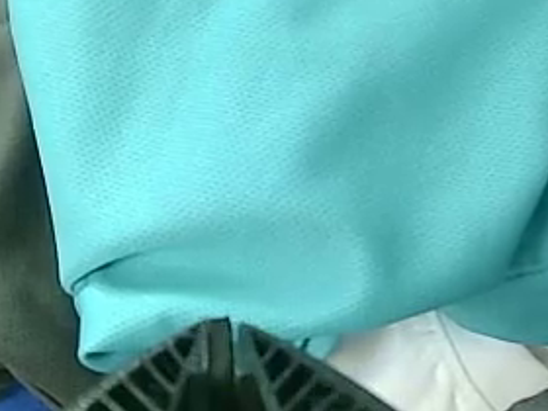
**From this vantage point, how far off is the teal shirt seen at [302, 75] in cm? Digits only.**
20.7

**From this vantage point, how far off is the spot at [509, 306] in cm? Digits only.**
24.7

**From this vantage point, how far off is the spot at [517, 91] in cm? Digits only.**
21.1

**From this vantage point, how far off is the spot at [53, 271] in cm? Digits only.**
23.8

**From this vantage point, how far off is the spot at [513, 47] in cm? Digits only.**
21.4

